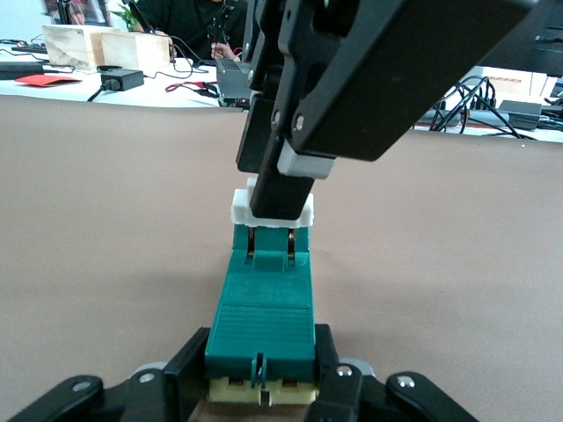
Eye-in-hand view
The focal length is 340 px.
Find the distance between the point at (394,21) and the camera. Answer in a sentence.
The distance from the camera to the point at (394,21) is 79 mm.
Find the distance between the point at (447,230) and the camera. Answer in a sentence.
The distance from the camera to the point at (447,230) is 280 mm.
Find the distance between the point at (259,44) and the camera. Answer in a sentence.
The distance from the camera to the point at (259,44) is 153 mm.
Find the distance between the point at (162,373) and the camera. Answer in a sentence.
The distance from the camera to the point at (162,373) is 114 mm.
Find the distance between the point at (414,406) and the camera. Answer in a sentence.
The distance from the camera to the point at (414,406) is 96 mm.
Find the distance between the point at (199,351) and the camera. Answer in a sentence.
The distance from the camera to the point at (199,351) is 136 mm.
